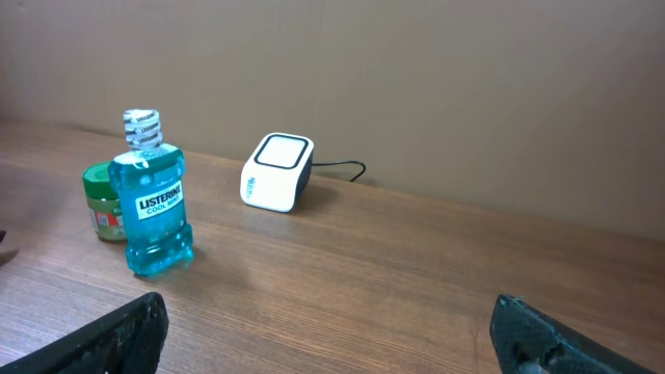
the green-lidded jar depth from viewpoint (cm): 38
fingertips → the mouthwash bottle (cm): 29
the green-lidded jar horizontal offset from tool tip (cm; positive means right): -26
